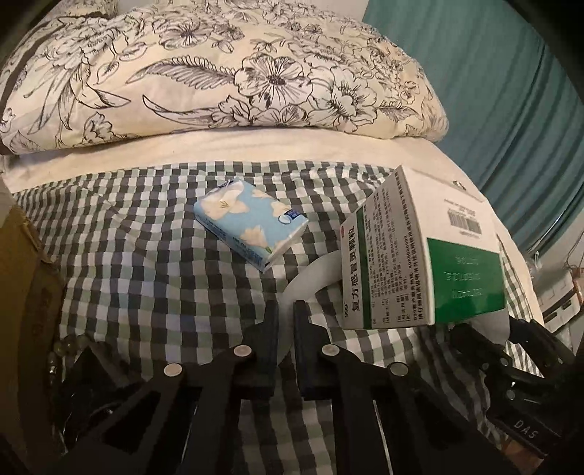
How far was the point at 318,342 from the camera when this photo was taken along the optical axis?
0.084 meters

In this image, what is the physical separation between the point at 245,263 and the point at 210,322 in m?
0.049

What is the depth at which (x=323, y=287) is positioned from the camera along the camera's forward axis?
0.494 ft

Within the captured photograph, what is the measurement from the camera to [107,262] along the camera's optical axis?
12.8cm

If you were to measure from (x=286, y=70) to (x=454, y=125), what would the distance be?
159.7 cm

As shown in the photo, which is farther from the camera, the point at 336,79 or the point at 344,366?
the point at 336,79

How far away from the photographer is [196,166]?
20.7cm

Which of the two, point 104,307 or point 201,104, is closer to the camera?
point 104,307

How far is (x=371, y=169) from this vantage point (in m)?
0.245

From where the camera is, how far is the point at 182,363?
10.8 centimetres

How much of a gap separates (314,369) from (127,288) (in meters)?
0.127

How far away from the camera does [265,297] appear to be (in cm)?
14.5

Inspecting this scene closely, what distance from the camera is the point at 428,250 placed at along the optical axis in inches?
3.07

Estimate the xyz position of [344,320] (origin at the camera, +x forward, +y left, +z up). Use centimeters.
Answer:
(13.3, -3.8, -4.3)

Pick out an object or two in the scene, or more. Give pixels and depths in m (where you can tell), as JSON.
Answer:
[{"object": "checked cloth", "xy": [145, 263], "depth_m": 0.136}, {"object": "thin white band", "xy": [310, 273]}, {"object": "blue floral tissue pack", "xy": [250, 223], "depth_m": 0.155}, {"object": "green-and-white medicine box", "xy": [420, 256], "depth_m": 0.079}]

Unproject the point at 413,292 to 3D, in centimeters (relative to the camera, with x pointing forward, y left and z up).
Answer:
(8.0, -5.3, -1.7)

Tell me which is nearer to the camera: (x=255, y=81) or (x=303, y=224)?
(x=303, y=224)

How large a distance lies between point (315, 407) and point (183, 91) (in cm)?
32.4
